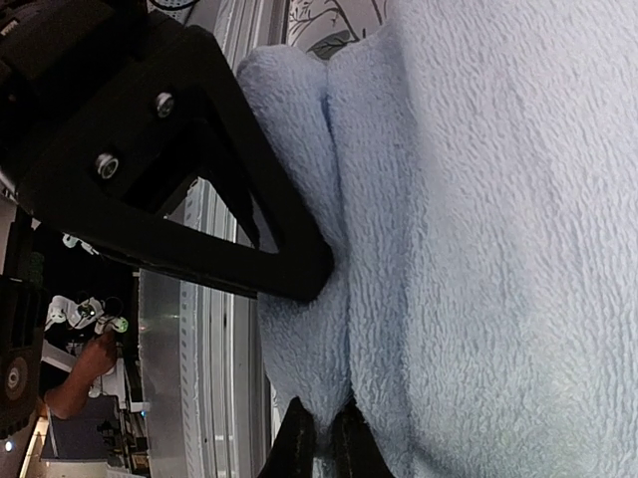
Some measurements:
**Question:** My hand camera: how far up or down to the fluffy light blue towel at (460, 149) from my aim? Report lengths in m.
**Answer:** Move 0.075 metres up.

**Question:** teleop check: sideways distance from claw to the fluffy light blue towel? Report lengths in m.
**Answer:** Approximately 0.029 metres to the right.

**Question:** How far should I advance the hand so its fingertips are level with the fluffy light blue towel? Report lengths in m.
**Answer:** 0.007 metres ahead.

